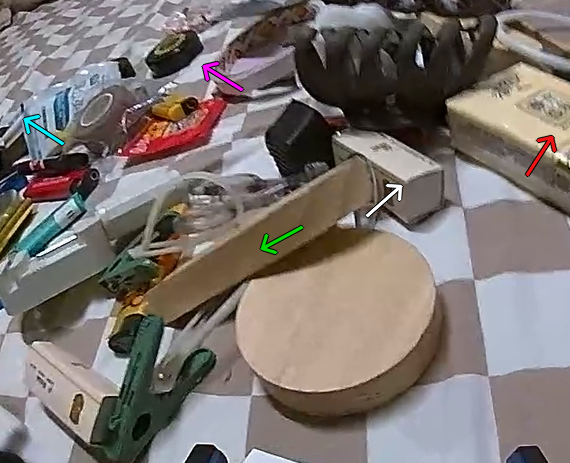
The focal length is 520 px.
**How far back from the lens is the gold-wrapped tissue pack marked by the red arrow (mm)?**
175 millimetres

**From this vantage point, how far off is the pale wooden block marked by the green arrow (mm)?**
182 millimetres

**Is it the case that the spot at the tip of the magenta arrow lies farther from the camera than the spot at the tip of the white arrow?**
yes

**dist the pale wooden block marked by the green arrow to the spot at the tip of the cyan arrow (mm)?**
330 millimetres

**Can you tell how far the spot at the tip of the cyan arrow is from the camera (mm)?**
407 millimetres

